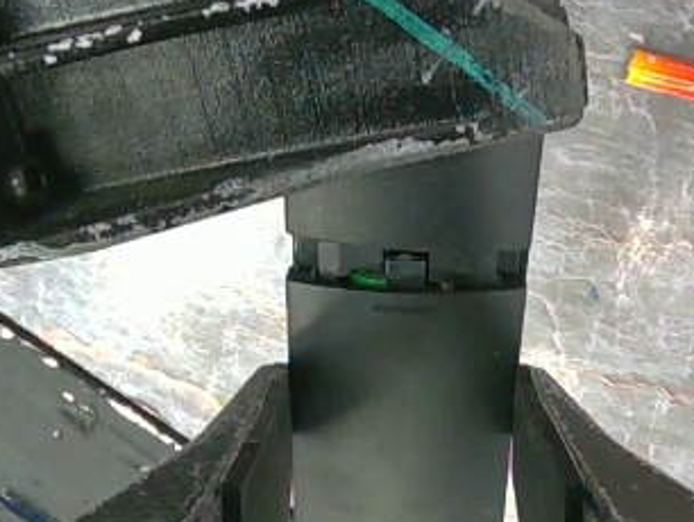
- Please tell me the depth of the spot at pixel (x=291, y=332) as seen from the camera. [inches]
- 5.7 inches
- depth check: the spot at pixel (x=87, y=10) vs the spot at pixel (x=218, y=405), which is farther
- the spot at pixel (x=218, y=405)
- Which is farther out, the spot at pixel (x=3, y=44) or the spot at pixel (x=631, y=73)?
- the spot at pixel (x=631, y=73)
